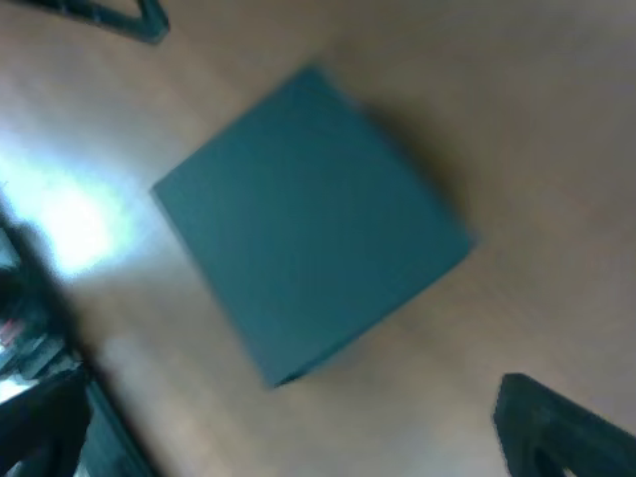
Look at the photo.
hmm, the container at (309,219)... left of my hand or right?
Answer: Right.
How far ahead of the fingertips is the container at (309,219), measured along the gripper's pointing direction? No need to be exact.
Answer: ~9 inches.
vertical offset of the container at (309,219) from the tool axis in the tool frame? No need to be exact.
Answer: 2 inches down.
